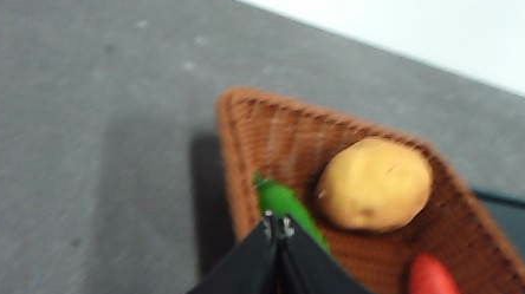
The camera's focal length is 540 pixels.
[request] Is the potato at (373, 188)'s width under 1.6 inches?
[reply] no
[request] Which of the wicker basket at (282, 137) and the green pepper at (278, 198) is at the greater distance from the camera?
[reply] the wicker basket
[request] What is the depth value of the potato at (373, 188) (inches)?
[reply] 13.8 inches
